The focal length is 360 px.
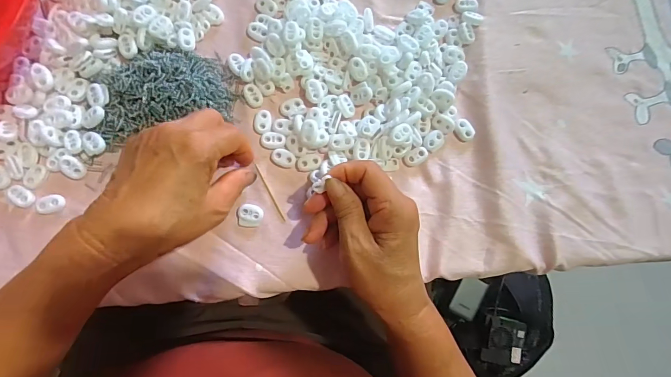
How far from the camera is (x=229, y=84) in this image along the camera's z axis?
0.340m

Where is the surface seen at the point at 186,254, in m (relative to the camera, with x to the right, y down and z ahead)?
(-0.129, 0.057, 0.315)

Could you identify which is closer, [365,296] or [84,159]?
[365,296]

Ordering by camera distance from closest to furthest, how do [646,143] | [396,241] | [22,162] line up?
[396,241]
[22,162]
[646,143]

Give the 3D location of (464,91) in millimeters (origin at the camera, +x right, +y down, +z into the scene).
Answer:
(127, -95, 359)

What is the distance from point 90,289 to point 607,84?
489mm

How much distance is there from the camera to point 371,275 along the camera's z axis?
0.873 ft

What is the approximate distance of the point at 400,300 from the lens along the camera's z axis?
0.272 metres

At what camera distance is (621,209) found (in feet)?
1.144

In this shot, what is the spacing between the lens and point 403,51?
0.346 m

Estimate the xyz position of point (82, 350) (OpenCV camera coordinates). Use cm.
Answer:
(-27.5, 17.6, 39.5)

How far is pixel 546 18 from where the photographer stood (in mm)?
371

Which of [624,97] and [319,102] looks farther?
[624,97]

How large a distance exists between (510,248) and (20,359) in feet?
1.233

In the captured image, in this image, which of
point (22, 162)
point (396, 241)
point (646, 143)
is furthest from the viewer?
point (646, 143)

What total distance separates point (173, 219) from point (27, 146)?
18.4cm

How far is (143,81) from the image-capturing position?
0.315 meters

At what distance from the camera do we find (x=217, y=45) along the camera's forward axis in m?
0.347

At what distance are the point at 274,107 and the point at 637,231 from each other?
1.218 ft

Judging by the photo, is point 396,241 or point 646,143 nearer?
point 396,241

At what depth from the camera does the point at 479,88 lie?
0.357 metres

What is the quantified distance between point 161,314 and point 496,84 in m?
0.434

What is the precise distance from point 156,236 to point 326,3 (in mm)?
263
